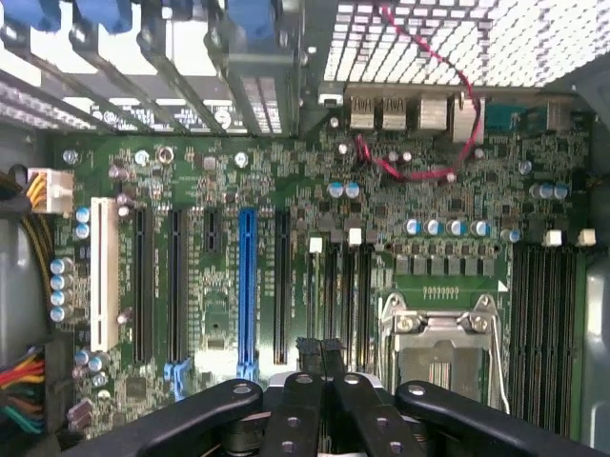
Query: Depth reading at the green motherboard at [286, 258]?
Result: 0.218 m
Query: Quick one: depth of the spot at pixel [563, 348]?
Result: 0.227 m
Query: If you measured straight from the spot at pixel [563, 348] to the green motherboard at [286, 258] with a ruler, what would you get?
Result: 0.179 m
